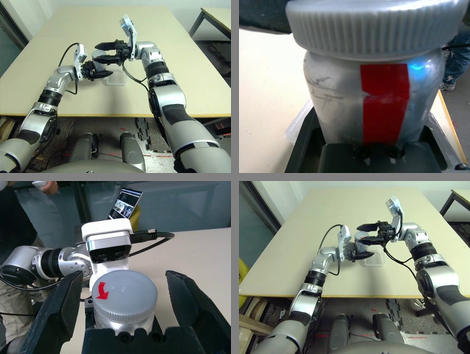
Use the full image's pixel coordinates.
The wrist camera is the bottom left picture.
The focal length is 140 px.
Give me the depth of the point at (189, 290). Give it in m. The point at (189, 290) sits about 0.087 meters away.
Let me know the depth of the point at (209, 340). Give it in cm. Looks like 7.4 centimeters.
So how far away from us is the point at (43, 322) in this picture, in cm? About 6.7 centimeters from the camera.
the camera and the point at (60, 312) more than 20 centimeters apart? no
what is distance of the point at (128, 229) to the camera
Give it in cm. About 15.3 centimeters.
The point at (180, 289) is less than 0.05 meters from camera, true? no
